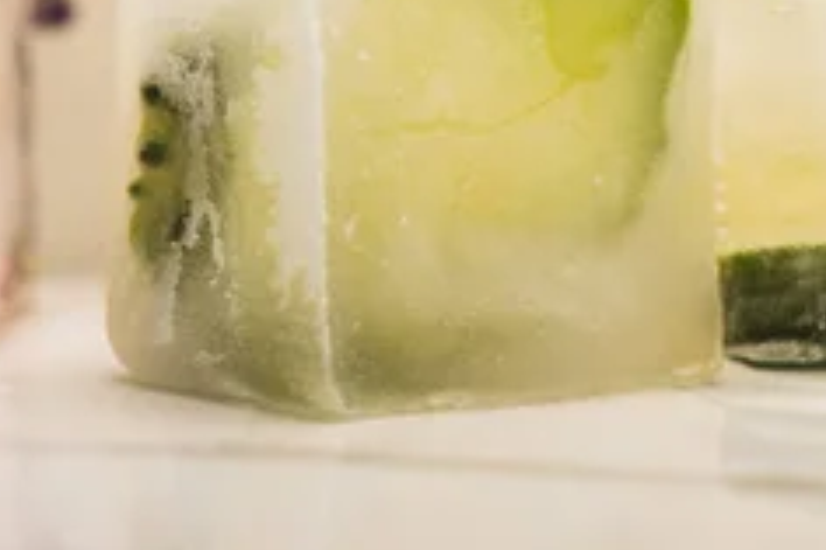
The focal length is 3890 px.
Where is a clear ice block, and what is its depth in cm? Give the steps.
Pixel: (418, 152)
Edges: (131, 159), (705, 152)
Span in pixels = sqrt((705 - 131)^2 + (159 - 152)^2) = 574 px
True span ≈ 3.3 cm
Distance = focal length * true span / span in pixels = 3890 * 3.3 / 574 = 22.4 cm
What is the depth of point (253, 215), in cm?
22.1
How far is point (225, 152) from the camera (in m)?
0.223
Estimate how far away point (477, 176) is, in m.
0.221
